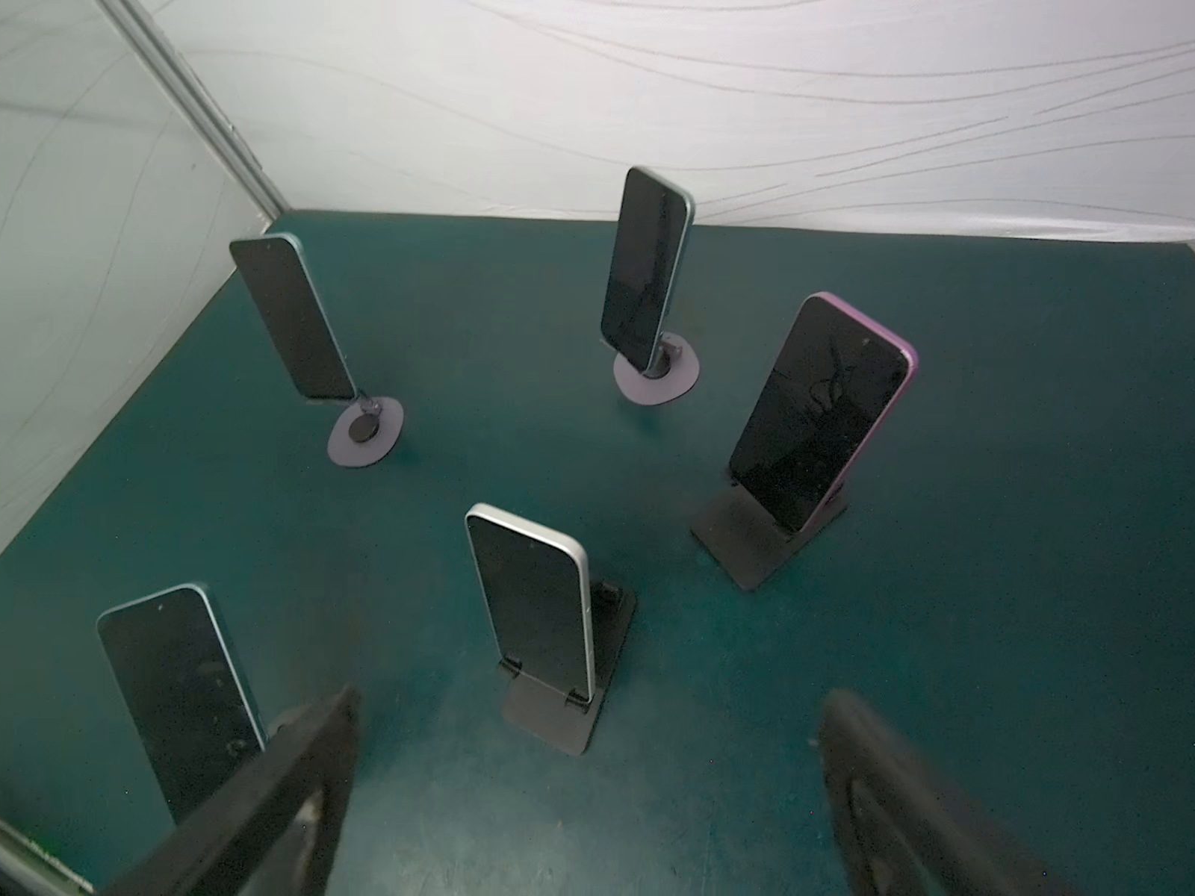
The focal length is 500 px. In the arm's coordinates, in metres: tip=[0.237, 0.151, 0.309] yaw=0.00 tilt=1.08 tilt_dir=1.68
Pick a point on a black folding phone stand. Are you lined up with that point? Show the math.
Black folding phone stand: pixel (560, 717)
Spot straight below the gripper: (672, 778)
Gap right in the picture ≈ -0.075 m
Gap up in the picture ≈ 0.035 m
Picture right, in the arm's axes = (cos(yaw), sin(yaw)) = (cos(0.00), sin(0.00)) = (1.000, 0.000)
Picture up, in the arm's axes = (-sin(yaw), cos(yaw)) = (0.000, 1.000)
Move = gap right × picture right + gap up × picture up = -0.075 × (1.000, 0.000) + 0.035 × (0.000, 1.000) = (-0.075, 0.035) m
New position = tip + move = (0.237, 0.151) + (-0.075, 0.035) = (0.162, 0.186) m
Length of the move = √((-0.075)² + 0.035²) = 0.083 m
Lined up (within 0.02 m)? 0.083 ≥ 0.02, so no
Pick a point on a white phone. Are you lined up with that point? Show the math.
White phone: pixel (530, 564)
Spot straight below the gripper: (672, 778)
Gap right in the picture ≈ -0.056 m
Gap up in the picture ≈ 0.085 m
Picture right, in the arm's axes = (cos(yaw), sin(yaw)) = (cos(0.00), sin(0.00)) = (1.000, 0.000)
Picture up, in the arm's axes = (-sin(yaw), cos(yaw)) = (0.000, 1.000)
Move = gap right × picture right + gap up × picture up = -0.056 × (1.000, 0.000) + 0.085 × (0.000, 1.000) = (-0.056, 0.085) m
New position = tip + move = (0.237, 0.151) + (-0.056, 0.085) = (0.181, 0.236) m
Length of the move = √((-0.056)² + 0.085²) = 0.102 m
Lined up (within 0.02 m)? 0.102 ≥ 0.02, so no
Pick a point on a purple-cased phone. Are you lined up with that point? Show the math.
Purple-cased phone: pixel (769, 480)
Spot straight below the gripper: (672, 778)
Gap right in the picture ≈ 0.089 m
Gap up in the picture ≈ 0.163 m
Picture right, in the arm's axes = (cos(yaw), sin(yaw)) = (cos(0.00), sin(0.00)) = (1.000, 0.000)
Picture up, in the arm's axes = (-sin(yaw), cos(yaw)) = (0.000, 1.000)
Move = gap right × picture right + gap up × picture up = 0.089 × (1.000, 0.000) + 0.163 × (0.000, 1.000) = (0.089, 0.163) m
New position = tip + move = (0.237, 0.151) + (0.089, 0.163) = (0.326, 0.314) m
Length of the move = √(0.089² + 0.163²) = 0.186 m
Lined up (within 0.02 m)? 0.186 ≥ 0.02, so no
